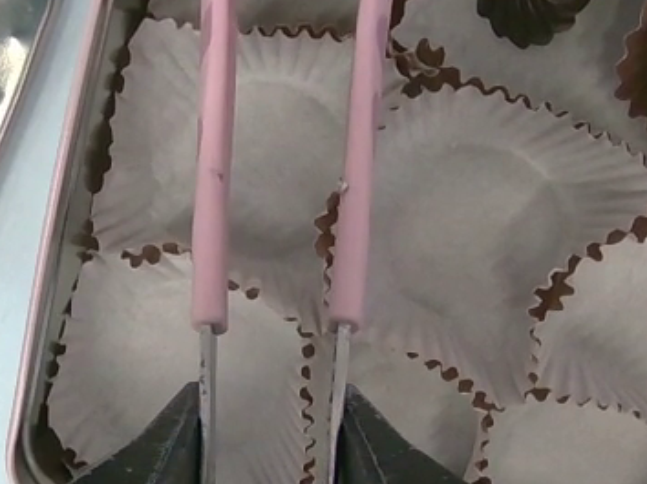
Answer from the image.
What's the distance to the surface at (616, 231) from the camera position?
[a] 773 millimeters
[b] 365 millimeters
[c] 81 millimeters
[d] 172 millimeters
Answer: [d]
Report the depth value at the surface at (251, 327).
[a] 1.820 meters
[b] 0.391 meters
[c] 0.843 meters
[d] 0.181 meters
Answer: [d]
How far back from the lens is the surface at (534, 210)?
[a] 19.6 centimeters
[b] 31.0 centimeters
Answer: [a]
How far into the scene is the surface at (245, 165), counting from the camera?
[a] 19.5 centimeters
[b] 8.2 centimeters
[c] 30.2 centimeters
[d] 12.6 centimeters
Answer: [a]
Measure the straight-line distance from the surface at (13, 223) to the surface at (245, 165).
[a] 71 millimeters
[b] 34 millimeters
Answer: [a]
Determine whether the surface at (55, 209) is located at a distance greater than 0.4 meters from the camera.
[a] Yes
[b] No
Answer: [b]
